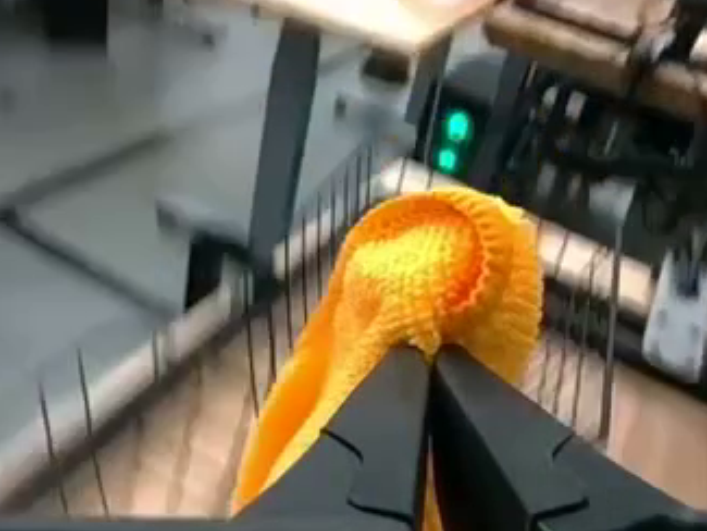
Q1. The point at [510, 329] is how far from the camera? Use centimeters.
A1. roughly 11.0 cm

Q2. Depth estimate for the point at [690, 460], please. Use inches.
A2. roughly 21.0 in

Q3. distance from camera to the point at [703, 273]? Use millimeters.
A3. roughly 722 mm

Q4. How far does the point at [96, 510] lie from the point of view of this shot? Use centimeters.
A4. roughly 40.8 cm

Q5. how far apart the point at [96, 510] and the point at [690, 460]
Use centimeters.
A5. roughly 42.5 cm

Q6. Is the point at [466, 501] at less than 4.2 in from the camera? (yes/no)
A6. yes

